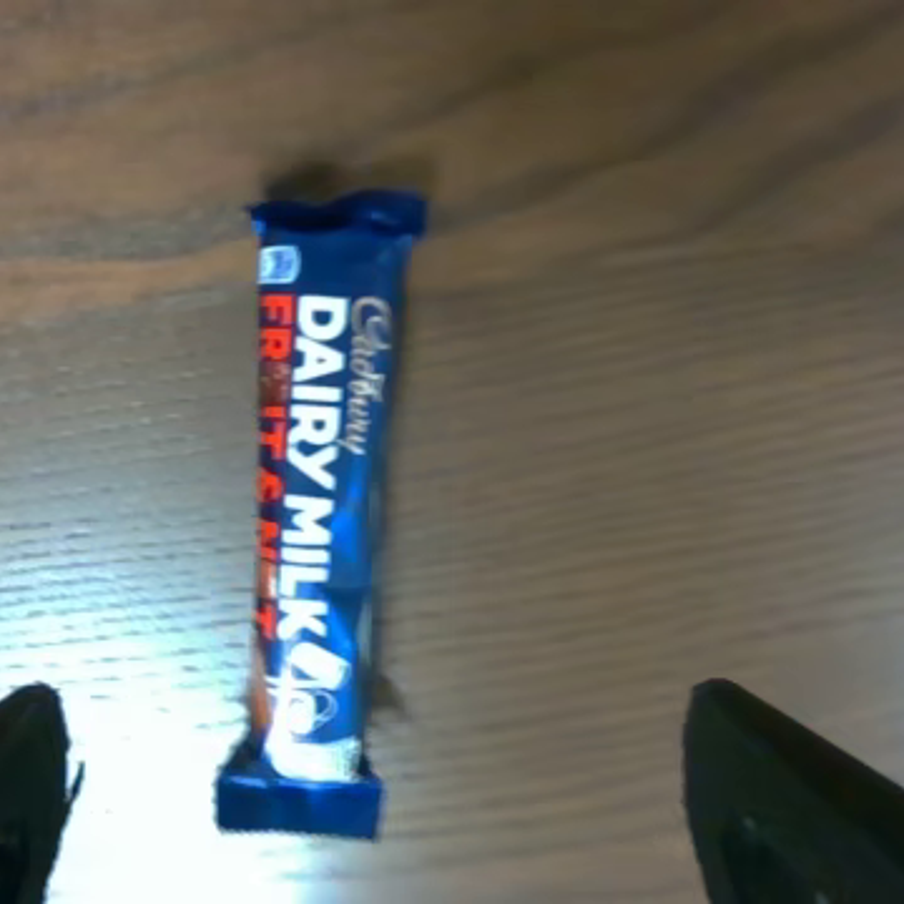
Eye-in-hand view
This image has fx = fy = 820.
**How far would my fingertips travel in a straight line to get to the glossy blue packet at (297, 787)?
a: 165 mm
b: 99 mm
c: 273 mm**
b: 99 mm

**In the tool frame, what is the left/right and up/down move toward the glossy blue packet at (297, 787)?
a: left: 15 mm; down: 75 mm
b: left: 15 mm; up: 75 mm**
a: left: 15 mm; down: 75 mm

